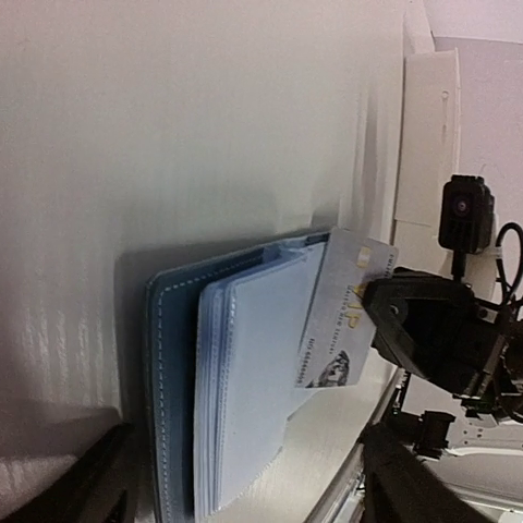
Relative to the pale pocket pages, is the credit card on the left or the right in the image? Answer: right
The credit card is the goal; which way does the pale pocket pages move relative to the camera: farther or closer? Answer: farther
